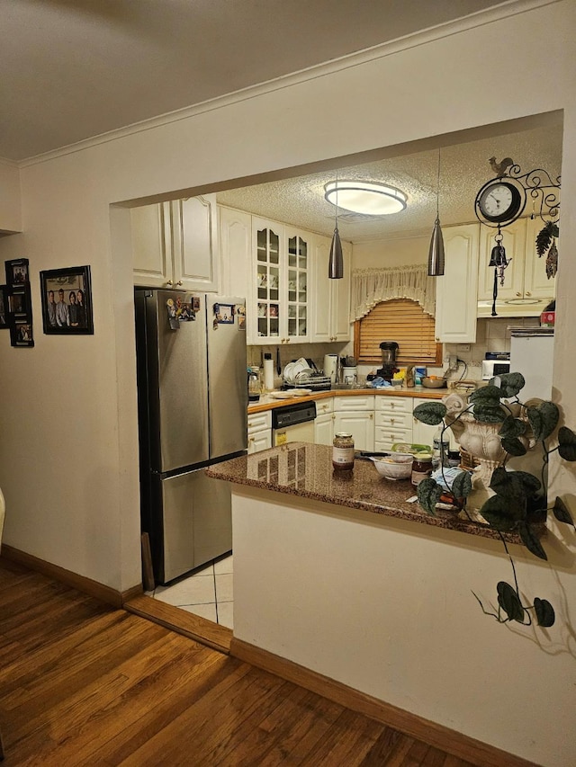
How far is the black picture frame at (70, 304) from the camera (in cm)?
285.9
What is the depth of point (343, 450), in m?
2.178
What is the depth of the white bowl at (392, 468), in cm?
207.8
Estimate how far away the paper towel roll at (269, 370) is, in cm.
484.0
